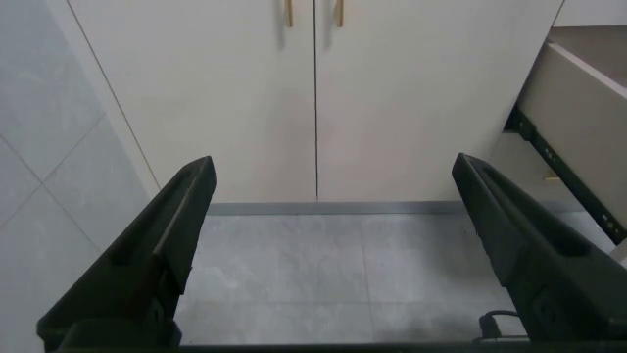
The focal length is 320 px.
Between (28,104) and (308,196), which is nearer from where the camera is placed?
(28,104)

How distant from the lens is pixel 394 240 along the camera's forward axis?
933 millimetres

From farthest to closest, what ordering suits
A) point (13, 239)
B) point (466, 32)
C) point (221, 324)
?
point (221, 324) > point (466, 32) > point (13, 239)

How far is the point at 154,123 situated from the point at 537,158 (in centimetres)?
90.9

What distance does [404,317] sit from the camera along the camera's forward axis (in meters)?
0.779

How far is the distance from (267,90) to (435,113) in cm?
36.2

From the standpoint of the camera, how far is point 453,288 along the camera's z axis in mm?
829

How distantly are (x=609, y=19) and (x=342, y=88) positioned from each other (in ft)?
1.603

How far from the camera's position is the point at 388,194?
874mm

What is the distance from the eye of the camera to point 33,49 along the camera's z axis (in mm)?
504

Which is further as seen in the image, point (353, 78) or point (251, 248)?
point (251, 248)

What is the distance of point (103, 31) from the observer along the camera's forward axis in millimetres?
565

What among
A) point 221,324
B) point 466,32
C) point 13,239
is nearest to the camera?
point 13,239

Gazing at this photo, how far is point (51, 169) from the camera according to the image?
1.760 ft

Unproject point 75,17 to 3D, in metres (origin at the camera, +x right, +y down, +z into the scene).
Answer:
(-0.413, -0.283, 0.547)

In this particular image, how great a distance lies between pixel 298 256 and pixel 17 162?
25.08 inches

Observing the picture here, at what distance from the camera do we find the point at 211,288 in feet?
2.741

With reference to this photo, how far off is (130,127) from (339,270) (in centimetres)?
62.2

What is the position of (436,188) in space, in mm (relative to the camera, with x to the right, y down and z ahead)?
(331, 23, 858)

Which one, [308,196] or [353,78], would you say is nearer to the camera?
[353,78]

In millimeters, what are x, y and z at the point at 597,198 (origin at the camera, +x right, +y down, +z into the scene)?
(451, 30, 501)

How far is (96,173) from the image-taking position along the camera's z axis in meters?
0.648

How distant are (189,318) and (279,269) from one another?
0.828 feet
